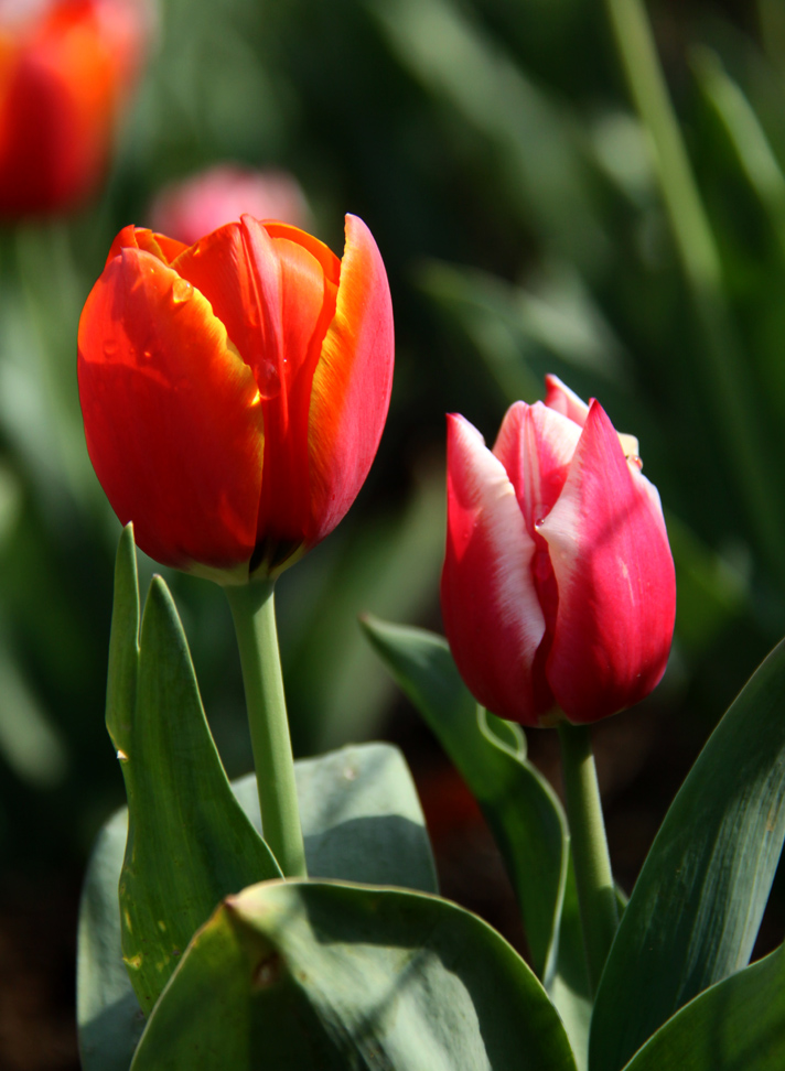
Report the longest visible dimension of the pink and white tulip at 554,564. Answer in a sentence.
Measured end to end, the pink and white tulip at 554,564 is approximately 6.0 cm.
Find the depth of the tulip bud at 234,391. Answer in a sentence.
The camera is separated from the tulip bud at 234,391 by 28.9 cm.
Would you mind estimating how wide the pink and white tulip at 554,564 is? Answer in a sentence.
The width across the pink and white tulip at 554,564 works out to 4.0 cm.
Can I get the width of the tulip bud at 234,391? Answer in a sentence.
A gripper closing on the tulip bud at 234,391 needs an opening of about 5.2 cm.
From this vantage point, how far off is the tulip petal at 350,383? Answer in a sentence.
The depth of the tulip petal at 350,383 is 29.5 cm.
